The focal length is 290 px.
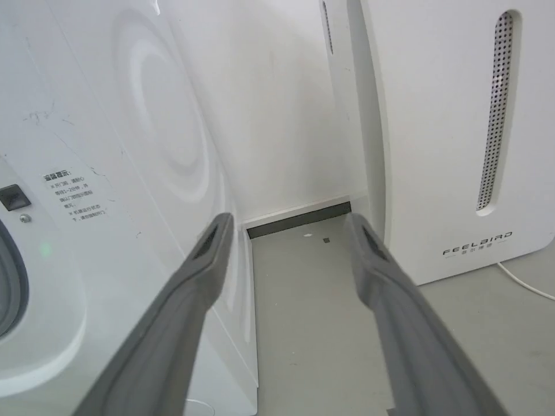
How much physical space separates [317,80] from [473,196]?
1.423 feet

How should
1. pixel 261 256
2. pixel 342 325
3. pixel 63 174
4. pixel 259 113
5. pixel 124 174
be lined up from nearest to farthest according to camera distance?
pixel 63 174, pixel 124 174, pixel 342 325, pixel 259 113, pixel 261 256

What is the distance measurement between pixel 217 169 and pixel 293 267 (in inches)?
12.93

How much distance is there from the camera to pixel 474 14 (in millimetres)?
324

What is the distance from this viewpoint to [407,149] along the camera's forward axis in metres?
0.41

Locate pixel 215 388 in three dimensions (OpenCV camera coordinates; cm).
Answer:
(-9.0, 26.3, 41.3)

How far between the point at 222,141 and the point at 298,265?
38.7 cm

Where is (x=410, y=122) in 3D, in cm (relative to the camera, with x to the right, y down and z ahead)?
(18.5, -12.0, 38.9)

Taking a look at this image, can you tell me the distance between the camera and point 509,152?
16.69 inches

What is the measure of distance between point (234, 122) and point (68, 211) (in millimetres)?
531

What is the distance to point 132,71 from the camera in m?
0.34

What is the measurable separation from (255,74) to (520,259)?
2.381ft

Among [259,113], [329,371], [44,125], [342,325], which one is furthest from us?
[259,113]

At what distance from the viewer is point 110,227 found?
0.843 feet

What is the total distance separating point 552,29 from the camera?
1.103 ft

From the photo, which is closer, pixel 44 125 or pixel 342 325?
pixel 44 125

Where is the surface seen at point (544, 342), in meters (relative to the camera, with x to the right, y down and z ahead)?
(0.456, 0.231, 0.457)

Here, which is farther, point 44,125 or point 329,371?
point 329,371

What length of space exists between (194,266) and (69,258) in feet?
0.93

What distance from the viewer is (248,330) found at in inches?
21.63

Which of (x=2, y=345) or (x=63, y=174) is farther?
(x=2, y=345)

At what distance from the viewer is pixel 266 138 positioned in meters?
0.75

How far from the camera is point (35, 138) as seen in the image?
8.35 inches
